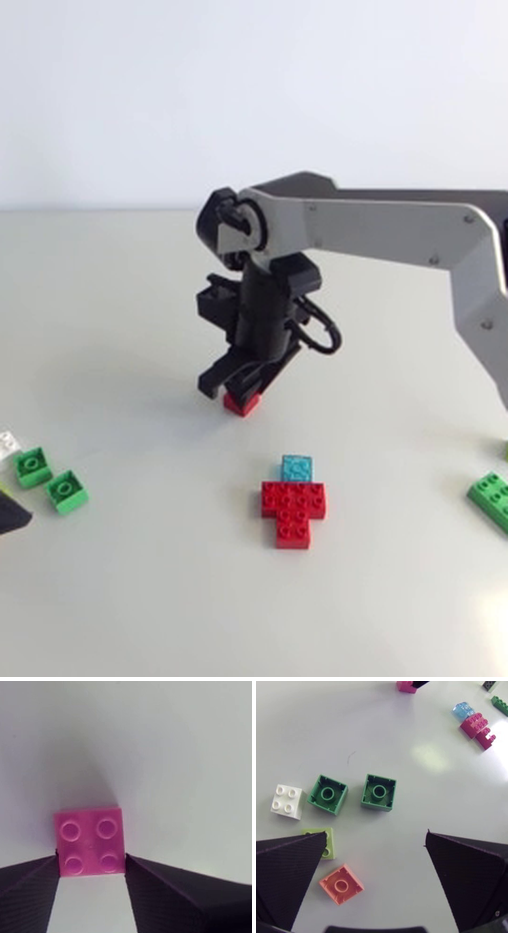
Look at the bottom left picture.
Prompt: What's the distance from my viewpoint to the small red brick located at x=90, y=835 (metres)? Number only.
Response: 0.12

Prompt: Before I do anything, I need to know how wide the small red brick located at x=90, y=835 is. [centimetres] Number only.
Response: 3

